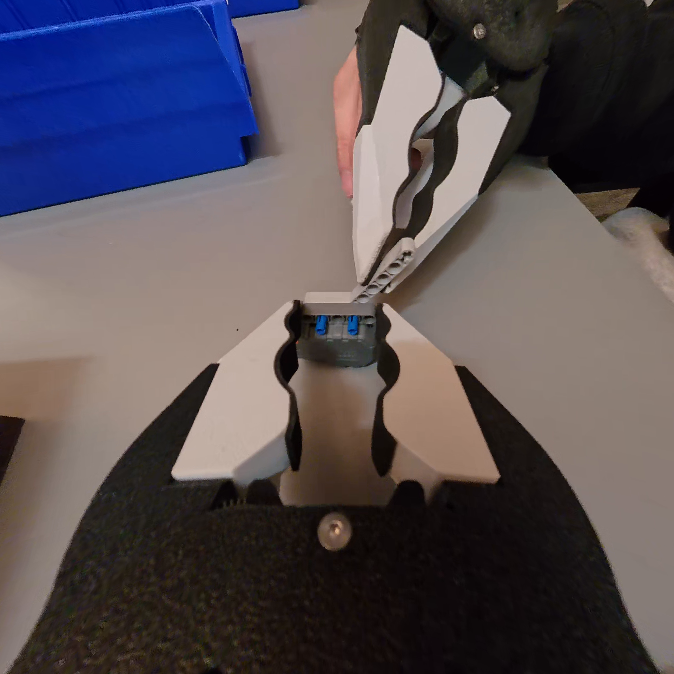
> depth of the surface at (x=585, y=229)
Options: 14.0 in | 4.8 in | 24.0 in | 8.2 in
8.2 in
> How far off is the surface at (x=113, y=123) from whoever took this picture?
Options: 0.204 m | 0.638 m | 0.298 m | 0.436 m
0.204 m
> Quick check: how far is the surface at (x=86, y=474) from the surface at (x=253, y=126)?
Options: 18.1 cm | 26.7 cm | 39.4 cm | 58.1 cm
26.7 cm
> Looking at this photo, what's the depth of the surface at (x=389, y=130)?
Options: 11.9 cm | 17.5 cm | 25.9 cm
11.9 cm
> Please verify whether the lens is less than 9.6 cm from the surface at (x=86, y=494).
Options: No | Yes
No
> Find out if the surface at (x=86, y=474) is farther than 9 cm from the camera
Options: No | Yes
Yes
